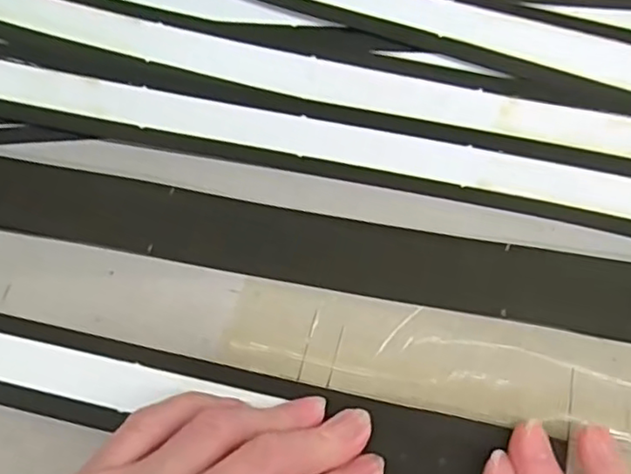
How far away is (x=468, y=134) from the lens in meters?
0.293

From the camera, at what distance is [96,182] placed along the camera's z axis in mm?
320

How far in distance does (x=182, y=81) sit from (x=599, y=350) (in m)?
0.230

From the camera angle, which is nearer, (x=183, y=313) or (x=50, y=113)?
(x=183, y=313)

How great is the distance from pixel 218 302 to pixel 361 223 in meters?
0.075

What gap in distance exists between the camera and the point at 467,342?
0.901 ft

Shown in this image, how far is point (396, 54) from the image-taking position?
0.968 feet

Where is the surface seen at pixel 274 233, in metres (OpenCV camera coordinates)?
(-0.019, -0.002, 0.304)

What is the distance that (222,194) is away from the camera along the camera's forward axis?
1.022 ft

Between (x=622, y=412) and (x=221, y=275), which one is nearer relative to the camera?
(x=622, y=412)

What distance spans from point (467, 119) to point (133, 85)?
0.163 meters

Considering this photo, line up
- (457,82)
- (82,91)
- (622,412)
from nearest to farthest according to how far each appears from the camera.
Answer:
(622,412), (457,82), (82,91)

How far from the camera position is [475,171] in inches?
11.59

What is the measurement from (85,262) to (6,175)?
0.068 metres

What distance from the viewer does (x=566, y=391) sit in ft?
0.866

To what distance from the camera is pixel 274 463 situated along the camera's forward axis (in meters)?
0.225

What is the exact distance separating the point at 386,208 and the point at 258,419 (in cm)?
11.5

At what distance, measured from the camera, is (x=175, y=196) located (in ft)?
1.021

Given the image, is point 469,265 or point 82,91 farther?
point 82,91

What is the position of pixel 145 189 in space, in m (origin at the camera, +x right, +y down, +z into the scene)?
(-0.081, -0.023, 0.317)

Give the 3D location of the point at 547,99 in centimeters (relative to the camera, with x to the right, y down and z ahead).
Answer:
(10.7, -6.3, 28.2)

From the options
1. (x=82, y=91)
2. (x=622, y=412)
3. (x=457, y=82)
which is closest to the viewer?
(x=622, y=412)

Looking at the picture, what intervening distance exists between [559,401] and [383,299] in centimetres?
8.6
